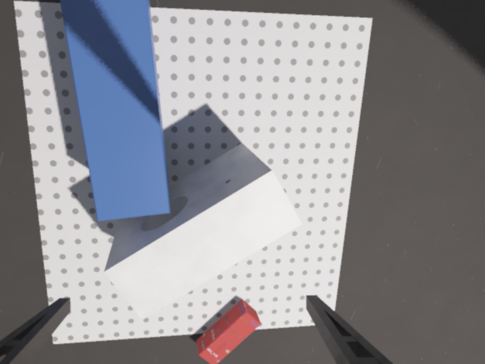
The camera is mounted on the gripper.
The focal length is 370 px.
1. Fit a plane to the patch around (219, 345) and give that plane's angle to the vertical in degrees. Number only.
90
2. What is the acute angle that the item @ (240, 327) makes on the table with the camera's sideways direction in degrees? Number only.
43
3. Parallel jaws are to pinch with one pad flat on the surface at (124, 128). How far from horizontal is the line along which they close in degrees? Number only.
90
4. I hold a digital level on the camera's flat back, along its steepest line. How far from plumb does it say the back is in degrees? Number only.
70
